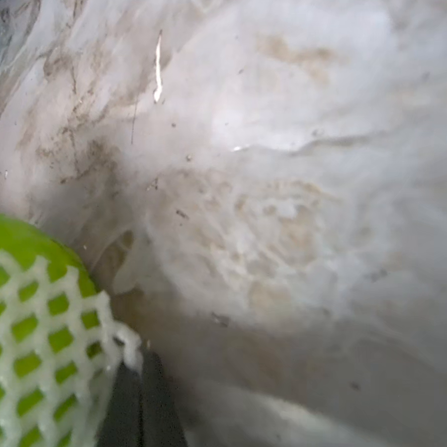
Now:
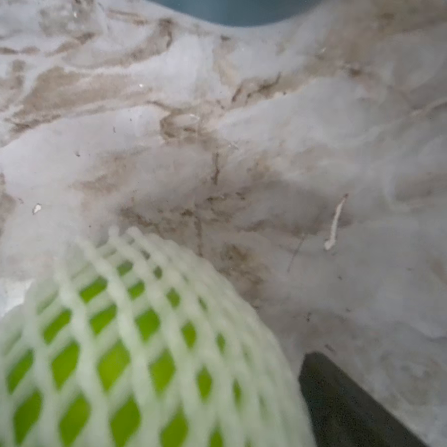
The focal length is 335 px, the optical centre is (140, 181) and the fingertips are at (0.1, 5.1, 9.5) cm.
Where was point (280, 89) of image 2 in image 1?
out of view
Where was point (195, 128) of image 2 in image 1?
[59, 57]
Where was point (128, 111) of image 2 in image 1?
[29, 74]
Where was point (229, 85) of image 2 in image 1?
[70, 6]
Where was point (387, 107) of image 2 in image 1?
out of view
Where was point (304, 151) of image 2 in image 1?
[121, 16]
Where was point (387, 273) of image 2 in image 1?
[217, 91]
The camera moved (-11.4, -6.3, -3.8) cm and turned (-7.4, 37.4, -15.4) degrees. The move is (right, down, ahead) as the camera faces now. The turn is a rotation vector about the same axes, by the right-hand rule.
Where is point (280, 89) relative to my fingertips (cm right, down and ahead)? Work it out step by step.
Match in image 1: out of view, so can't triangulate
Depth ~ 12.2 cm
Right of the camera ~ 5.1 cm
Down from the camera ~ -3.1 cm
From the fingertips = (right, down, depth) - fingertips = (5.1, -3.1, 12.2) - (0.1, 5.1, 9.5) = (5.0, -8.2, 2.7) cm
Would closing now pinch that exact spot? no
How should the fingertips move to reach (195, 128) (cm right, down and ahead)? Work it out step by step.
Match in image 1: (59, 57)
Lens distortion: small
With the camera's turn undone = (59, 57) rotated by (7.4, -37.4, 15.4) degrees = (-213, -143)
Parallax in x = -213 - 195 = -408 px
Pixels from centre = -213 - 140 = -353 px
Depth = (focal length * move right - pixels from centre * move ahead) / parallax = (335 * (-11.4) - (-353) * (-3.8)) / (-408) = (-3819 - 1341.4) / (-408) = -5160.4 / (-408) = 12.6 cm
Right of the camera = (x - centre x) * depth / focal length = (195 - 140) * 12.6 / 335 = 2.1 cm
Down from the camera = (y - centre y) * depth / focal length = (128 - 181) * 12.6 / 335 = -2.0 cm
From the fingertips = (right, down, depth) - fingertips = (2.1, -2.0, 12.6) - (0.1, 5.1, 9.5) = (2.0, -7.1, 3.1) cm
Would closing now pinch that exact spot? no
